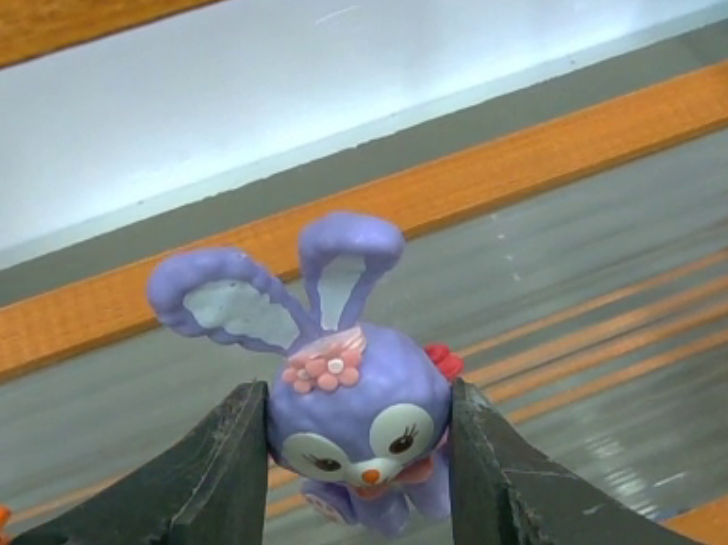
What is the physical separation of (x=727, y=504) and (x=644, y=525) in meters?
0.094

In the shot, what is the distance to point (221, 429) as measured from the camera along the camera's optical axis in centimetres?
11.5

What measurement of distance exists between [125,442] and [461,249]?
0.353 ft

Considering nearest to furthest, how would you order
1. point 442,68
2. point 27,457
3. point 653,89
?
1. point 27,457
2. point 653,89
3. point 442,68

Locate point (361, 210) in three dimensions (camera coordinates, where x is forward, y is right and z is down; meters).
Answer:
(0.221, -0.001, -0.018)

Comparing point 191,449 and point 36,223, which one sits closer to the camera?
point 191,449

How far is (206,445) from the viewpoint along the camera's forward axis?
10.6cm

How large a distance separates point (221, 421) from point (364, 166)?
37.3cm

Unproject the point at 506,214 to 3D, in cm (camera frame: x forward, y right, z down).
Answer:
(22.3, 4.3, -1.7)

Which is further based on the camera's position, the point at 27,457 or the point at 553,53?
the point at 553,53

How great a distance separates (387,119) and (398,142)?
1.41 inches

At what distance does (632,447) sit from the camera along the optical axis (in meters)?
0.181

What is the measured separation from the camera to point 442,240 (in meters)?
0.220

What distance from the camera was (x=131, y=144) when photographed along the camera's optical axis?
462 millimetres

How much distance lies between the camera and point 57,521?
0.263 ft

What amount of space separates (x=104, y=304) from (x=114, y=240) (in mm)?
278

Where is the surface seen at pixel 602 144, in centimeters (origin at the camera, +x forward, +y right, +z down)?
(22.9, 7.3, -3.9)

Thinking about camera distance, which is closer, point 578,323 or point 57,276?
point 578,323

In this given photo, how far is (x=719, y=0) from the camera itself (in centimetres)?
55.1

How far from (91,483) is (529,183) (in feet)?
0.487

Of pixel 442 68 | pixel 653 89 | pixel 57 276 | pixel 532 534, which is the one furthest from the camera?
pixel 442 68

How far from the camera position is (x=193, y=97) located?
0.456 m

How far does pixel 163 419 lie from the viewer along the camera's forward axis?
0.190m
